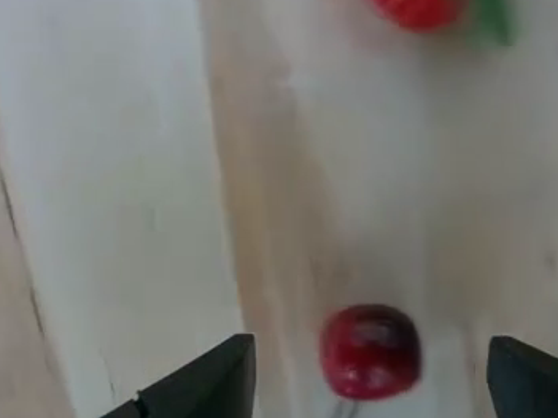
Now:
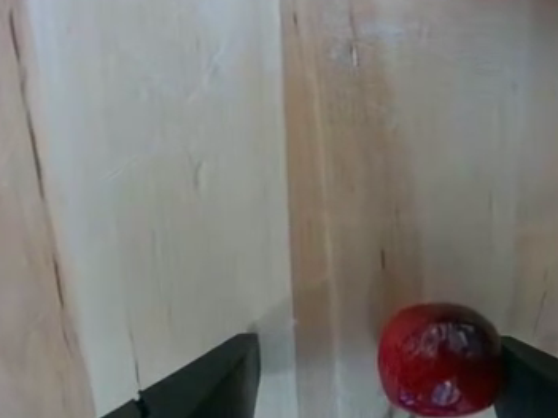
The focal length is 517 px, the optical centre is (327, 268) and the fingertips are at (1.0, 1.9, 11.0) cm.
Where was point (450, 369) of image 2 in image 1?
[380, 359]
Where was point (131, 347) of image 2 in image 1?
[106, 371]
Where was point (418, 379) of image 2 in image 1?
[355, 370]
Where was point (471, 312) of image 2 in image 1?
[393, 309]
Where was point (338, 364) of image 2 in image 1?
[287, 365]
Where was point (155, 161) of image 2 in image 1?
[113, 206]
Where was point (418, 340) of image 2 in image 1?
[351, 337]
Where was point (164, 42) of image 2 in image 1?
[113, 109]
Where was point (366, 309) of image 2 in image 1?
[305, 315]
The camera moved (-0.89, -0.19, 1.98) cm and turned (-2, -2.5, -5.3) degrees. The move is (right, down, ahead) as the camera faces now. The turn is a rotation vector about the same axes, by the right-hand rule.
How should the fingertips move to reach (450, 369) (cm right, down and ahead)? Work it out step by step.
In image 1: (380, 359)
Lens distortion: small
Corrected for the turn = (380, 359) rotated by (2, 2.5, 5.3) degrees = (395, 346)
Parallax in x = 395 - 450 = -55 px
Pixels from centre = 395 - 327 = 68 px
Depth = (focal length * move right - pixels from centre * move ahead) / parallax = (517 * (-0.89) - 68 * 1.98) / (-55) = (-460.13 - 134.64) / (-55) = -594.77 / (-55) = 10.8 cm
Right of the camera = (x - centre x) * depth / focal length = (450 - 327) * 10.8 / 517 = 2.6 cm
Down from the camera = (y - centre y) * depth / focal length = (369 - 268) * 10.8 / 517 = 2.1 cm
Offset = (right, down, depth) - fingertips = (2.6, 2.1, 10.8) - (1.0, 1.9, 11.0) = (1.6, 0.2, -0.2) cm
Would closing now pinch that exact spot? yes
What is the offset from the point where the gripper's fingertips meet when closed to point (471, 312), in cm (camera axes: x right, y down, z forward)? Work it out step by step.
In image 1: (393, 309)
Lens distortion: small
Corrected for the turn = (393, 309) rotated by (2, 2.5, 5.3) degrees = (413, 298)
Parallax in x = 413 - 471 = -58 px
Pixels from centre = 413 - 327 = 86 px
Depth = (focal length * move right - pixels from centre * move ahead) / parallax = (517 * (-0.89) - 86 * 1.98) / (-58) = (-460.13 - 170.28) / (-58) = -630.41 / (-58) = 10.9 cm
Right of the camera = (x - centre x) * depth / focal length = (471 - 327) * 10.9 / 517 = 3.0 cm
Down from the camera = (y - centre y) * depth / focal length = (312 - 268) * 10.9 / 517 = 0.9 cm
Offset = (right, down, depth) - fingertips = (3.0, 0.9, 10.9) - (1.0, 1.9, 11.0) = (2.0, -1.0, -0.1) cm
Would closing now pinch that exact spot? maybe
